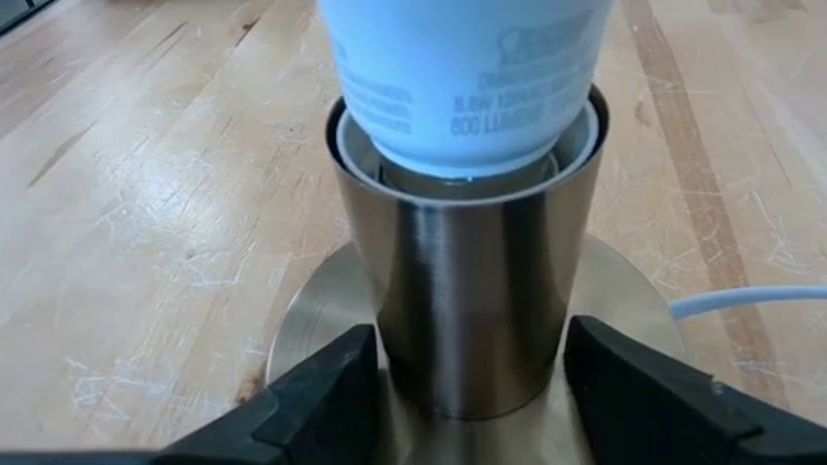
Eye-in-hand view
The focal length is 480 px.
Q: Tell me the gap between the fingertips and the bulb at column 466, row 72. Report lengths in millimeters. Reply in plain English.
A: The straight-line distance between the gripper tips and the bulb at column 466, row 72 is 69 millimeters.
